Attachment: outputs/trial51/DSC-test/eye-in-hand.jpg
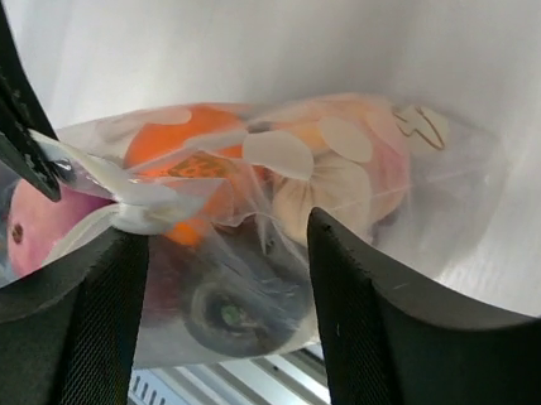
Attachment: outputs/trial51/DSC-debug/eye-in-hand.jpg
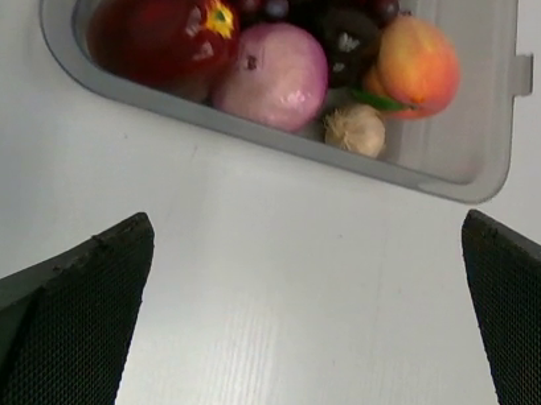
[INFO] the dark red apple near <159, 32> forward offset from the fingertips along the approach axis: 14 cm
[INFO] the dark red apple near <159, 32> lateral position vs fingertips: 8 cm to the left
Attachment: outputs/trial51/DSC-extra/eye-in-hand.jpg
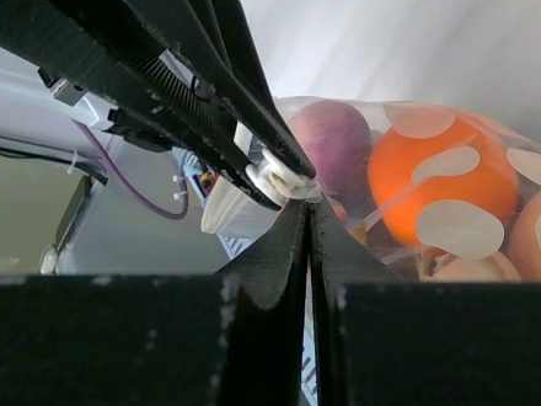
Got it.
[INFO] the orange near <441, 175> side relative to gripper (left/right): right
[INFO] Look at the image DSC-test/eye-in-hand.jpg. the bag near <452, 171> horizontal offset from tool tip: 14 cm to the right
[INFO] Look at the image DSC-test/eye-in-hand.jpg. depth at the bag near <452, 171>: 29 cm
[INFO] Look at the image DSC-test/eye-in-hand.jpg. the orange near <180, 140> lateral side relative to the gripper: left
